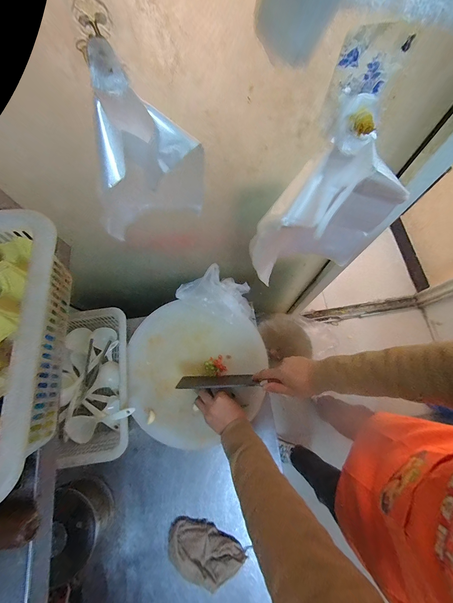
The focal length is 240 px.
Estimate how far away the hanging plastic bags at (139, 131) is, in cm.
29.6
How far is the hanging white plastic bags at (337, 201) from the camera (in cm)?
40.8
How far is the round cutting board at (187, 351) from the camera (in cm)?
62.7
